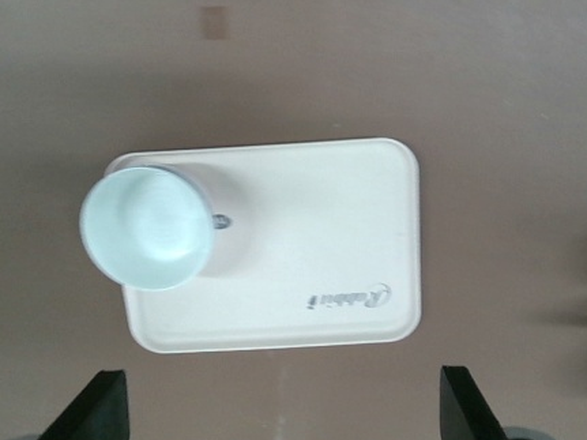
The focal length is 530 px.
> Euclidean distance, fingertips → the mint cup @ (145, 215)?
390 mm
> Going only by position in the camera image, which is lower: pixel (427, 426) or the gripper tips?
pixel (427, 426)
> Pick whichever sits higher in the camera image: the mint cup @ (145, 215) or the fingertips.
the mint cup @ (145, 215)
